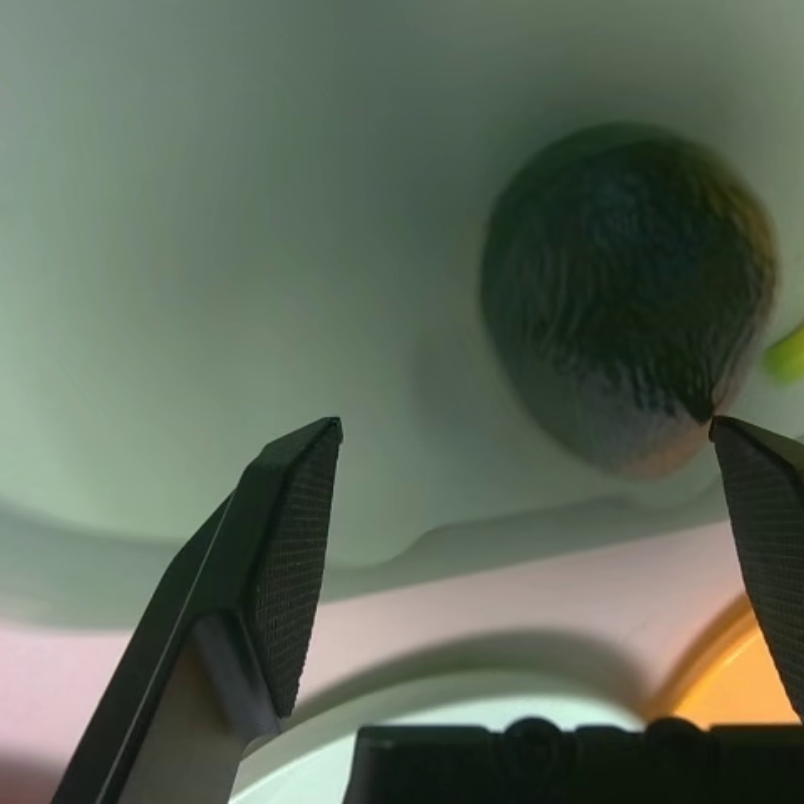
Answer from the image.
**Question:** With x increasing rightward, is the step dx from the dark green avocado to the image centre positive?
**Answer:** no

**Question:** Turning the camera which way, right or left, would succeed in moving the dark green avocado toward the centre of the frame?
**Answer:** right

